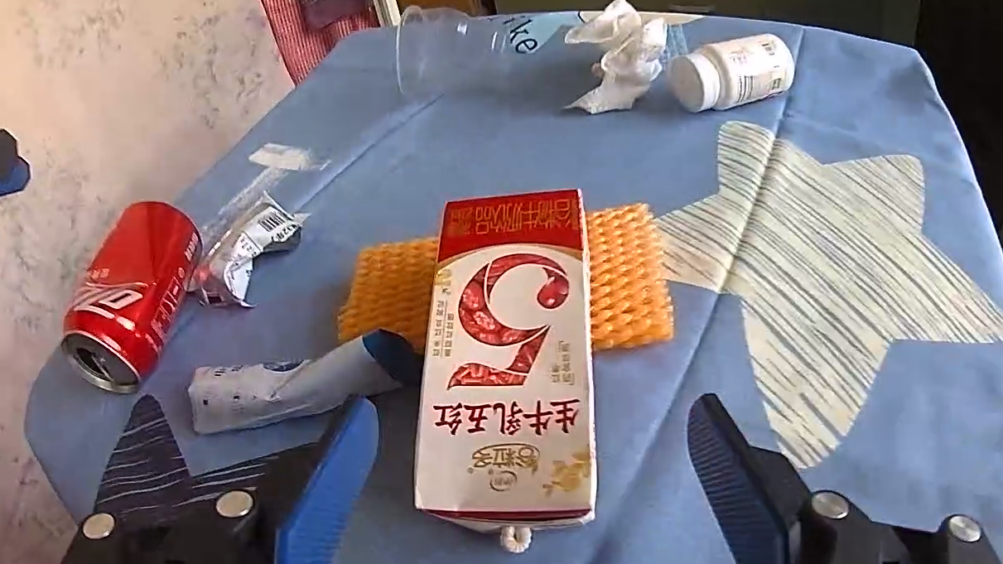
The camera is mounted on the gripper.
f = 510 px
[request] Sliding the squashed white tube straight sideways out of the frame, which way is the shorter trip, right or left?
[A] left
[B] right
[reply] [A]
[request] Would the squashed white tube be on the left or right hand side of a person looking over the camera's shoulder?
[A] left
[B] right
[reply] [A]
